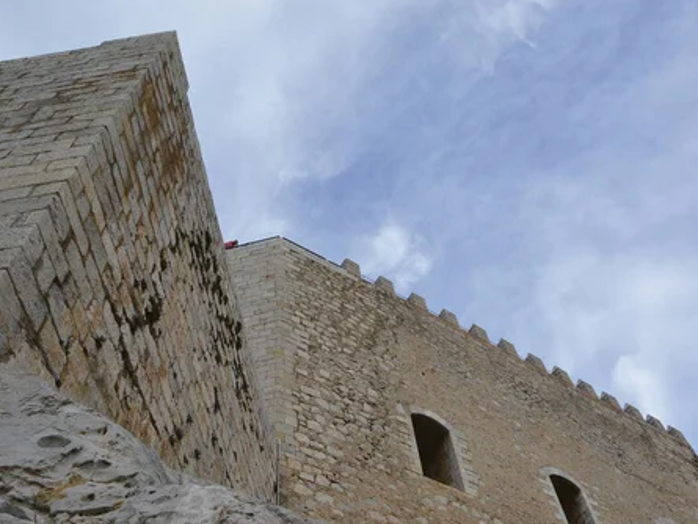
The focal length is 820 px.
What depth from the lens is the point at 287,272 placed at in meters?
11.1

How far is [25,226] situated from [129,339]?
3.03 feet

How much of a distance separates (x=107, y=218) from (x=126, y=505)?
2215mm

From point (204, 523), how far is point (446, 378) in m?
10.3

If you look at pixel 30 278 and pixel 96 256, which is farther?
pixel 96 256

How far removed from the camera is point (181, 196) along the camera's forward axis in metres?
4.90

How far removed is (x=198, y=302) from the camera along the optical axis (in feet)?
16.7

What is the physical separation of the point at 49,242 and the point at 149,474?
5.07 feet

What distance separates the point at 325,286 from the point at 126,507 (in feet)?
32.0

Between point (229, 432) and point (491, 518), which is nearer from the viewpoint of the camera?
point (229, 432)

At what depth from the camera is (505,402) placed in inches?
486

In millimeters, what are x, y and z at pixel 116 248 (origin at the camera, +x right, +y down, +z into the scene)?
(-1054, -60, 3789)

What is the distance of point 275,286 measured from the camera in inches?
422

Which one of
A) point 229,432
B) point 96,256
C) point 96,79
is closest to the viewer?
point 96,256

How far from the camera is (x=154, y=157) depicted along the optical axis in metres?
4.40

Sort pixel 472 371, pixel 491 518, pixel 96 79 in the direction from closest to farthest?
pixel 96 79 → pixel 491 518 → pixel 472 371

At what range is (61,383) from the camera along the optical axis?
10.5 ft

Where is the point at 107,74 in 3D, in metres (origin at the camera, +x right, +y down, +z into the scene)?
(-1.30, -1.01, 4.48)

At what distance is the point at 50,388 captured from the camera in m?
2.25

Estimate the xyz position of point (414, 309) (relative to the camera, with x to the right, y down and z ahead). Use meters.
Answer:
(1.04, 0.75, 12.77)

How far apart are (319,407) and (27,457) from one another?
24.3ft

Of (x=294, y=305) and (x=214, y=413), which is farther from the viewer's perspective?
(x=294, y=305)

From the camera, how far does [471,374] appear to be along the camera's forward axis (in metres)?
12.3
